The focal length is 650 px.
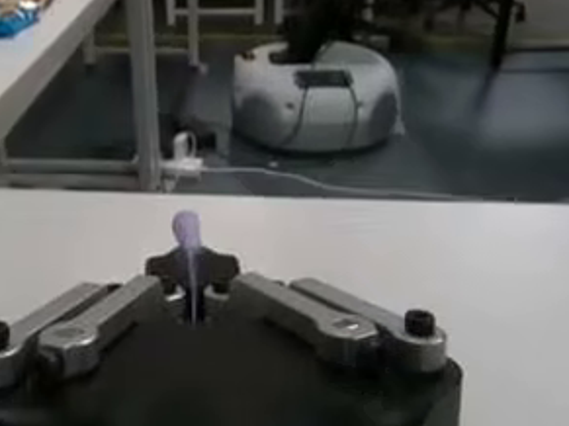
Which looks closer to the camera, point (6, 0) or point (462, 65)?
point (6, 0)

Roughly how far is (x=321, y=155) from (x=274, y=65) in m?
0.363

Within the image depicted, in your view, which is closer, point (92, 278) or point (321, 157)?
point (92, 278)

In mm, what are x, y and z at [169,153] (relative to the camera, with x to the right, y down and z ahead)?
(-408, -209, 2235)

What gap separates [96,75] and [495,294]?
273.3 cm

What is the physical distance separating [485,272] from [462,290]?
24mm

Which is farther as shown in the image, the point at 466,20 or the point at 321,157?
the point at 466,20

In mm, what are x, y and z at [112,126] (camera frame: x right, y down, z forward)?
(-666, -334, 2423)

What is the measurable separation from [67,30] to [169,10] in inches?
115.45

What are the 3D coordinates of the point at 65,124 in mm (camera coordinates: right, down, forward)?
(-856, -345, 2430)

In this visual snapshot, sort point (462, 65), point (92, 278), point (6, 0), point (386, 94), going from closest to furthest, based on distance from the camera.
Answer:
point (92, 278) < point (6, 0) < point (386, 94) < point (462, 65)

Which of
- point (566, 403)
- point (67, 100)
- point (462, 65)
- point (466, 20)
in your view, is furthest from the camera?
point (466, 20)

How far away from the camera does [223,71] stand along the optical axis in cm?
295.0

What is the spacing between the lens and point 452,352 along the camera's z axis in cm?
34.0

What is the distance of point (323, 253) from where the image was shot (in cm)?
40.6

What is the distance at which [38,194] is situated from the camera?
17.79 inches

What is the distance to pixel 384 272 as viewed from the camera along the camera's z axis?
1.284ft

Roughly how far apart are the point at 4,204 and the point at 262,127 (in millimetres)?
1766

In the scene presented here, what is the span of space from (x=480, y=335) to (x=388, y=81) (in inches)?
76.65

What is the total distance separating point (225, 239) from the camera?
41.4 centimetres

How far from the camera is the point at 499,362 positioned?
33.5cm

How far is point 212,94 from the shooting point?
8.919ft

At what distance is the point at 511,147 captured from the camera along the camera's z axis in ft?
7.861
